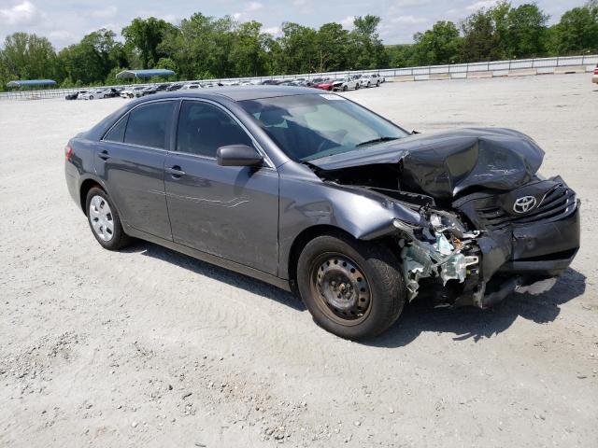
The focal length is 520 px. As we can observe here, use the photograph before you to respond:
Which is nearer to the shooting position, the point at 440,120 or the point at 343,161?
the point at 343,161

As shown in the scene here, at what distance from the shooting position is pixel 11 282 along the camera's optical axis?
520cm

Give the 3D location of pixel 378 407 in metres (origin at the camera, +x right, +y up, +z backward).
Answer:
(0.47, -1.08, -3.07)

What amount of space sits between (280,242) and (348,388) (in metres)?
1.20

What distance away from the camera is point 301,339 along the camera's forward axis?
151 inches

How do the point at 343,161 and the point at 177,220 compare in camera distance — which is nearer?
the point at 343,161

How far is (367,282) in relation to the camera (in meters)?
3.51

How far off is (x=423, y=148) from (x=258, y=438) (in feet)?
7.19

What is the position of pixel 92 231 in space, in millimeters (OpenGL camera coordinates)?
(-2401, -93, -6055)

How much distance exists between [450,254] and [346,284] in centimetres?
76

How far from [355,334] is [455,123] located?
12451 mm

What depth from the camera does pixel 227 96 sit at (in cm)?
457

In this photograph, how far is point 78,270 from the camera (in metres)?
5.41

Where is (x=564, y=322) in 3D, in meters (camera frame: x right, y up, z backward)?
(1.96, -0.73, -3.83)

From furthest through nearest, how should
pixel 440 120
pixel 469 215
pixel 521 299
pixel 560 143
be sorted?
1. pixel 440 120
2. pixel 560 143
3. pixel 521 299
4. pixel 469 215

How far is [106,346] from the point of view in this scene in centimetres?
390

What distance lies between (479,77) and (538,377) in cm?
5035

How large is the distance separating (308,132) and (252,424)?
2.38 meters

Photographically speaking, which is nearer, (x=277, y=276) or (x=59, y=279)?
(x=277, y=276)

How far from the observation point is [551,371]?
328 cm

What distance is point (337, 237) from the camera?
11.7 ft

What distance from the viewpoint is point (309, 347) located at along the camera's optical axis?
3.73 meters

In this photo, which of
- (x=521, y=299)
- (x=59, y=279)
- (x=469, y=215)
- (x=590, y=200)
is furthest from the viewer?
(x=590, y=200)
